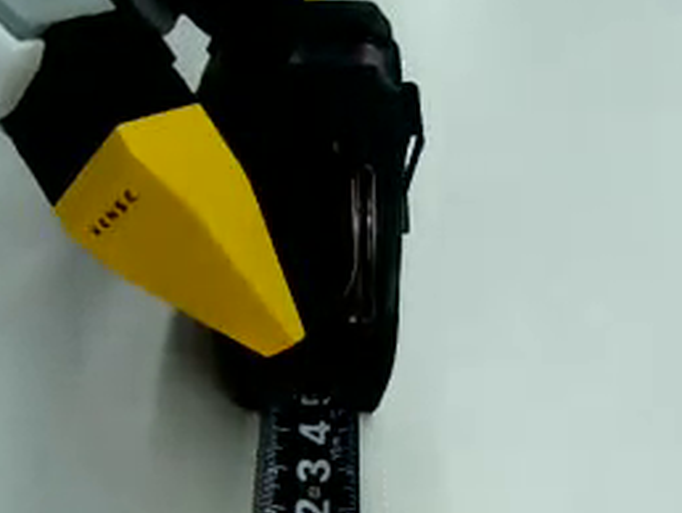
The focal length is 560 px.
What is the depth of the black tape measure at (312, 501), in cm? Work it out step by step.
Real size ≈ 2.2 cm
Edge pixels: (257, 501), (358, 501)
Apparent size = 358 - 257 = 101 px
Depth = focal length × real size / apparent size = 560 × 2.2 / 101 = 12.2 cm
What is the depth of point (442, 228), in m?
0.181
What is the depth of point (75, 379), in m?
0.163
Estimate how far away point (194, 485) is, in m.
0.140
